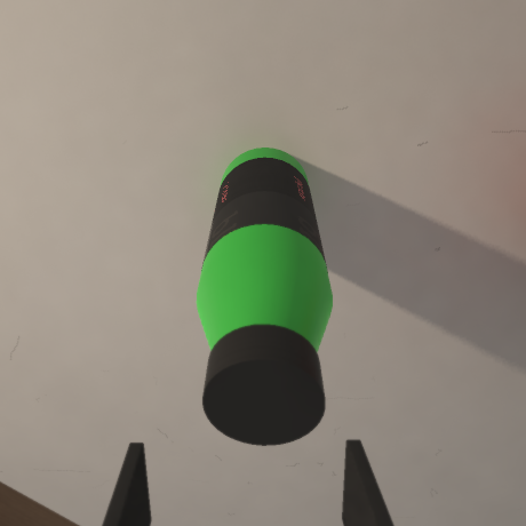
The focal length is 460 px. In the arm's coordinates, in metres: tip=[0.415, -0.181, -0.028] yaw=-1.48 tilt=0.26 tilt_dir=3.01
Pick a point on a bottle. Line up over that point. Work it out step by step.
Bottle: pixel (264, 302)
Spot straight below the gripper: (247, 417)
Error right in the image: about 0.004 m
Error up in the image: about 0.020 m
Image right, in the arm's axes = (cos(yaw), sin(yaw)) = (cos(-1.48), sin(-1.48)) = (0.091, -0.996)
Image up, in the arm's axes = (-sin(yaw), cos(yaw)) = (0.996, 0.091)
Move = error right * image right + error up * image up = 0.004 * (0.091, -0.996) + 0.020 * (0.996, 0.091) = (0.020, -0.002) m
New position = tip + move = (0.415, -0.181) + (0.020, -0.002) = (0.435, -0.183) m
Distance to move = sqrt(0.020^2 + (-0.002)^2) = 0.02010 m
Lined up already (within 0.02 m)? 0.02010 >= 0.02, so no
